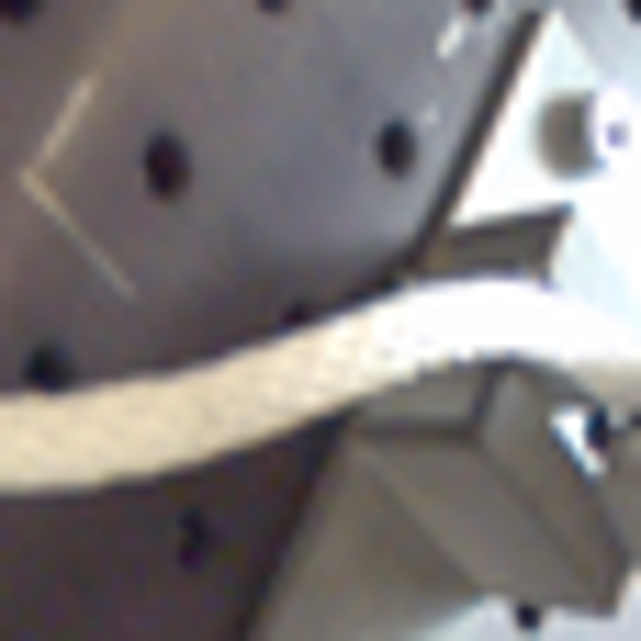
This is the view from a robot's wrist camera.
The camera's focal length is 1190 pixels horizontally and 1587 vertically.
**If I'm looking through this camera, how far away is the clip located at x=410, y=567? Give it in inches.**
6.1

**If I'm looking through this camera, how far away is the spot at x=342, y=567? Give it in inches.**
5.9

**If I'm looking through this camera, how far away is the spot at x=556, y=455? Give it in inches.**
5.4

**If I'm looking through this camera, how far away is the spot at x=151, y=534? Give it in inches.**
5.5

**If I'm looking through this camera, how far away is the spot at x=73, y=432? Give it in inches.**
4.3

